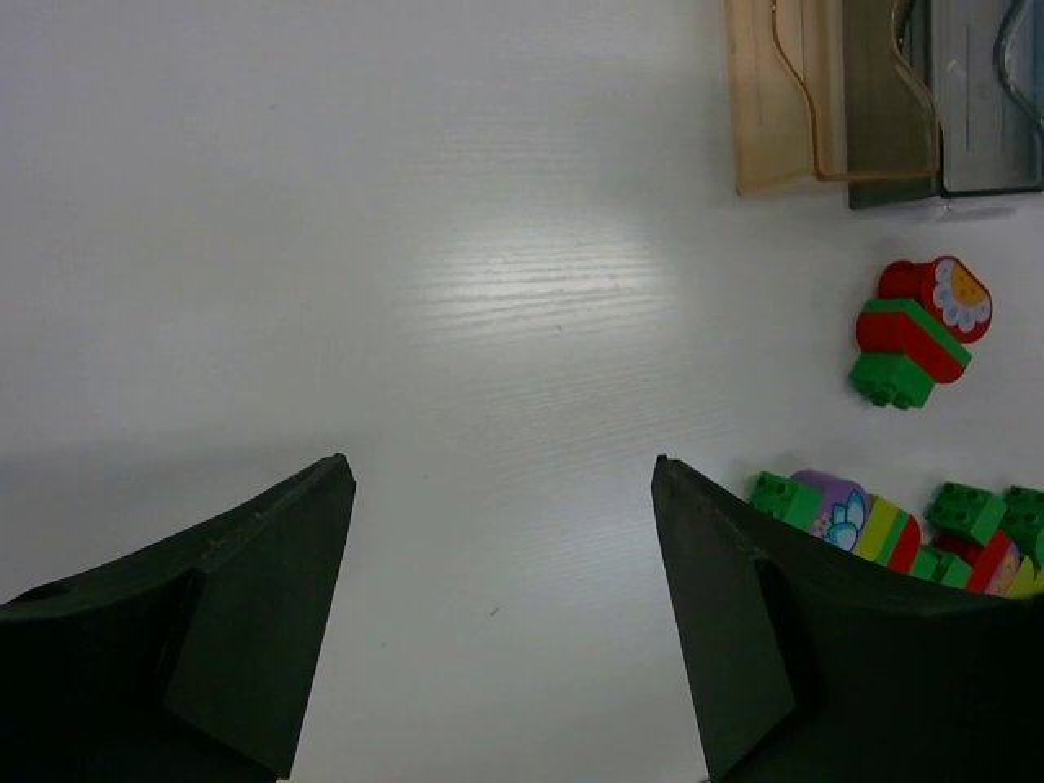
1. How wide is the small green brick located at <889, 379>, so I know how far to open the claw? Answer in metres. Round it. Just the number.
0.03
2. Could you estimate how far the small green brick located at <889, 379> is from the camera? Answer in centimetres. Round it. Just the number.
37
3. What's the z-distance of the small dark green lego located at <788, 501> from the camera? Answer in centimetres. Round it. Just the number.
36
